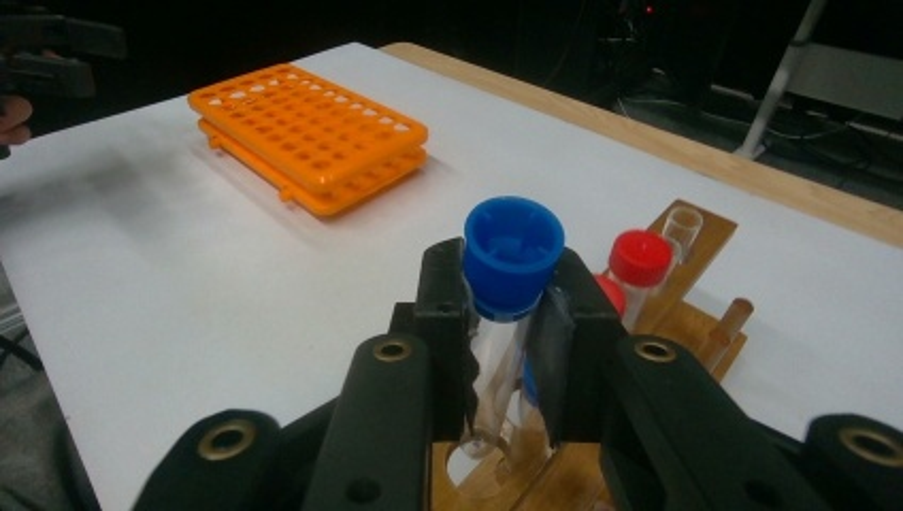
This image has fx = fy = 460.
How far do you reckon the orange rack @ (324, 143) is from the blue cap @ (512, 228)? (Unit: centimeters) Just the number.
35
From the camera's point of view, is the orange rack or the blue cap @ (512, 228) farther away?
orange rack
The blue cap @ (512, 228): how long? (Unit: centimeters) Just the number.
2
